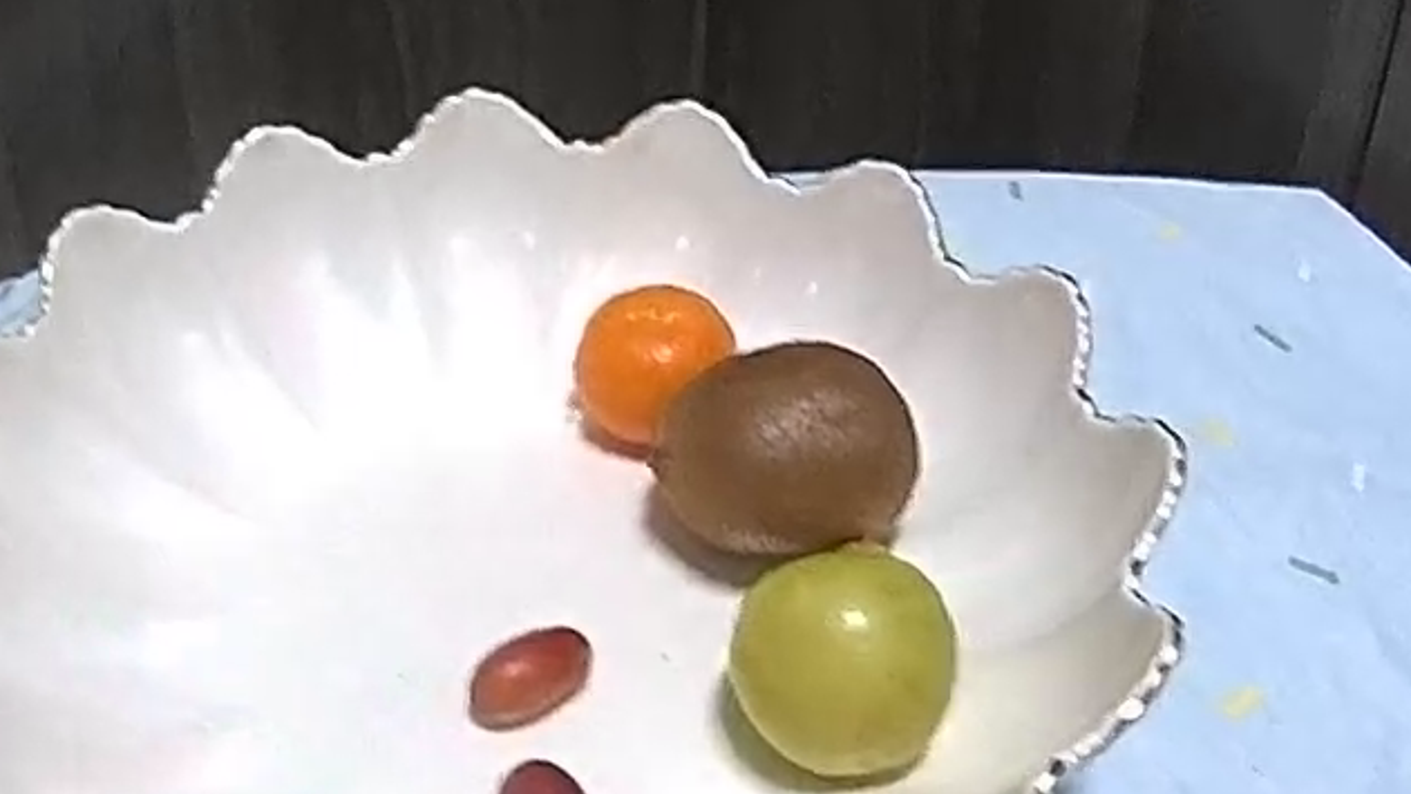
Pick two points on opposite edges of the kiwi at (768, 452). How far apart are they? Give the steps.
Actual size ≈ 6.1 cm
Opposite edges: (656, 471), (912, 428)
Size in pixels = √((912 − 656)² + (471 − 428)²) = 260 px
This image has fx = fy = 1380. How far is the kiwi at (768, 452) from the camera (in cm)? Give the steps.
Depth = focal length × actual size / size in pixels = 1380 × 6.1 / 260 = 32.4 cm
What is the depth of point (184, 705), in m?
0.304
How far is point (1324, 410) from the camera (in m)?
0.389
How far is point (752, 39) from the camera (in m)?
0.746
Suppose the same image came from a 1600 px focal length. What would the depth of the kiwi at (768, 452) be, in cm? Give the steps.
Depth = focal length × actual size / size in pixels = 1600 × 6.1 / 260 = 37.5 cm
